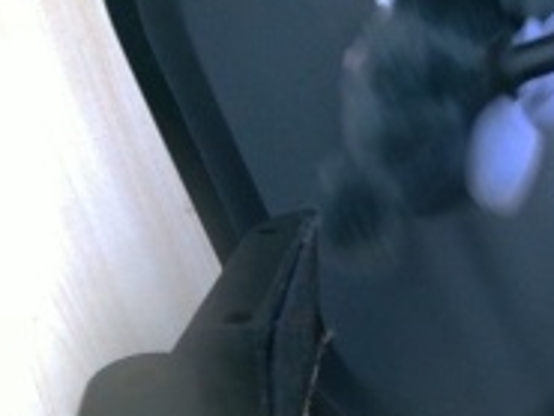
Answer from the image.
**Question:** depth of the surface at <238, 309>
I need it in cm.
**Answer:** approximately 7.7 centimeters

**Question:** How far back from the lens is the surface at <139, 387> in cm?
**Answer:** approximately 6.9 centimeters

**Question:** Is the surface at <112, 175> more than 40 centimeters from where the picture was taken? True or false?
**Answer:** false

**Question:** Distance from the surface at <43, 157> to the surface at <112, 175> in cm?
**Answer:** approximately 3.0 centimeters

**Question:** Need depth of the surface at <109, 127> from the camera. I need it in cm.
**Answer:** approximately 29.0 centimeters

